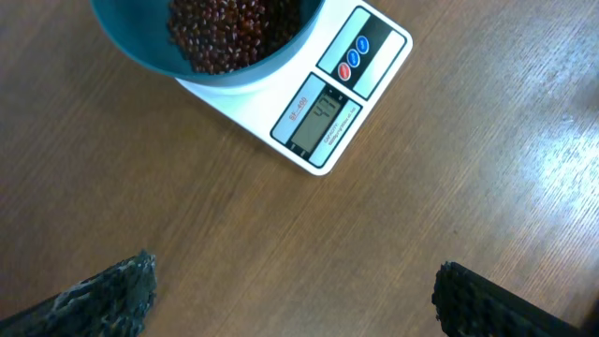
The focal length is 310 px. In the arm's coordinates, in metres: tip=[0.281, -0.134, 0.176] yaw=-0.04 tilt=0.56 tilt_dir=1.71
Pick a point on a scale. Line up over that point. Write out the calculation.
Scale: at (342, 94)
Spot straight below the gripper: (321, 224)
Error right in the image ~ 0.018 m
Error up in the image ~ 0.116 m
Image right, in the arm's axes = (cos(yaw), sin(yaw)) = (cos(-0.04), sin(-0.04)) = (0.999, -0.040)
Image up, in the arm's axes = (-sin(yaw), cos(yaw)) = (0.040, 0.999)
Move = error right * image right + error up * image up = 0.018 * (0.999, -0.040) + 0.116 * (0.040, 0.999) = (0.023, 0.115) m
New position = tip + move = (0.281, -0.134) + (0.023, 0.115) = (0.304, -0.019) m
Distance to move = sqrt(0.023**2 + 0.115**2) = 0.117 m
Already lined up (within 0.02 m)? 0.117 >= 0.02, so no
